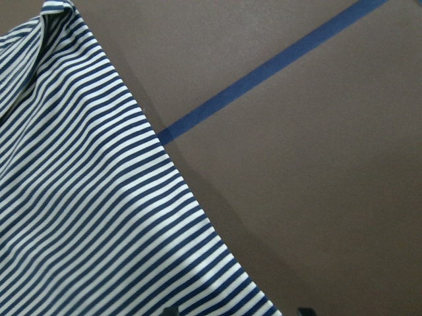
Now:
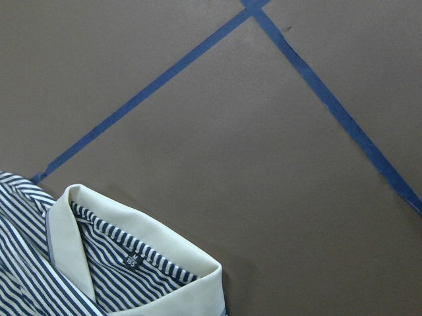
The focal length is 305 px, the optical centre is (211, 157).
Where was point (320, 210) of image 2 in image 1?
out of view
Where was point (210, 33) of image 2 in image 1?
[332, 12]
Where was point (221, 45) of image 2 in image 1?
[351, 30]
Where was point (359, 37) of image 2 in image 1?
out of view
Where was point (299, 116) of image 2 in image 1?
out of view
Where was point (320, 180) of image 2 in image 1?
out of view
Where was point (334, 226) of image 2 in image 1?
out of view
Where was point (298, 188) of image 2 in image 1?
out of view
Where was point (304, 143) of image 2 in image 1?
out of view
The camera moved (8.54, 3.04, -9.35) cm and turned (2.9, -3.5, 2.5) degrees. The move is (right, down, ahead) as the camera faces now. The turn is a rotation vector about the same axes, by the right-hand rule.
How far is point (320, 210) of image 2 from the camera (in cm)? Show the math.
In image 1: out of view, so can't triangulate
Estimated depth ≈ 23.3 cm
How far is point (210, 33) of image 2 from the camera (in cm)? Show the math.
In image 1: (332, 12)
Lens distortion: small
With the camera's turn undone = (332, 12) rotated by (-2.9, 3.5, -2.5) degrees = (345, 22)
Shift in x = 345 - 210 = 135 px
Pixels from centre = 345 - 211 = 134 px
Depth = (focal length · move right - pixels from centre · move ahead) / shift = (305 · 8.54 - 134 · (-9.35)) / 135 = (2604.7 - (-1252.9)) / 135 = 3857.6 / 135 = 28.6 cm
